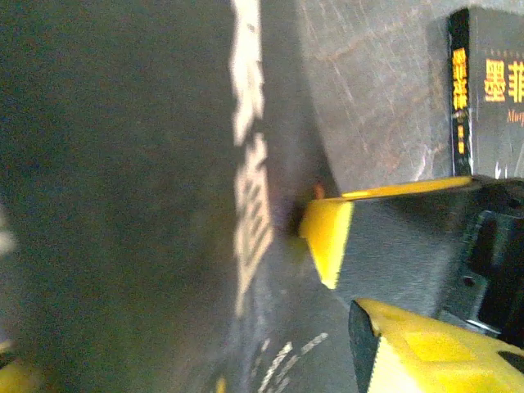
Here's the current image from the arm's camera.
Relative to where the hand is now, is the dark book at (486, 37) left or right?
Right, that's it.
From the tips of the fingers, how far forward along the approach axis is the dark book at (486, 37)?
The dark book at (486, 37) is 6.7 inches ahead.
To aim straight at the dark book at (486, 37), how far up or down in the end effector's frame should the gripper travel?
A correction of 3.0 inches up.
